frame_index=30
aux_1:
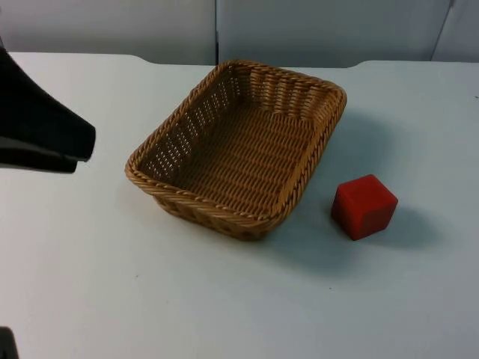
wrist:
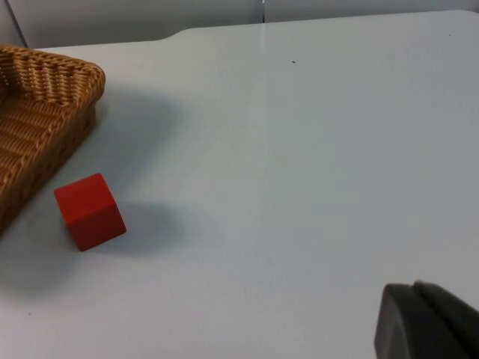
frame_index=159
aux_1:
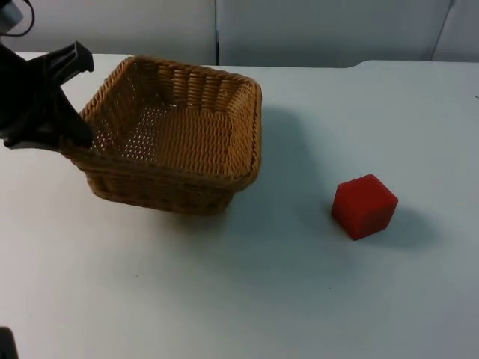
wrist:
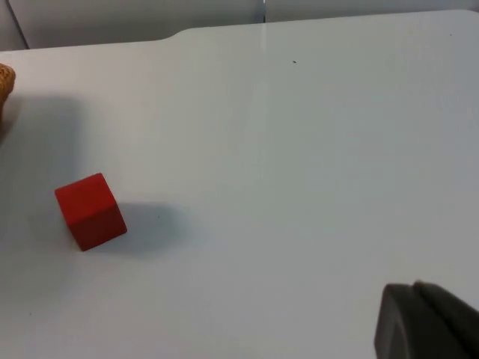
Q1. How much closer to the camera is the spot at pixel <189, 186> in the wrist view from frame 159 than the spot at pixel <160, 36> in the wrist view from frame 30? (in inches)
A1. 10.6 in

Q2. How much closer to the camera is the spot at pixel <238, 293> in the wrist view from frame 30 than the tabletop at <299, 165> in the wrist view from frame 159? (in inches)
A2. 4.2 in

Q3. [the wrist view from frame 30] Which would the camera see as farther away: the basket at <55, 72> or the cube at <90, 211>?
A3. the basket

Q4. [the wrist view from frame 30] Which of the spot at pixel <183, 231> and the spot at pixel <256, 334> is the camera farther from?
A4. the spot at pixel <183, 231>

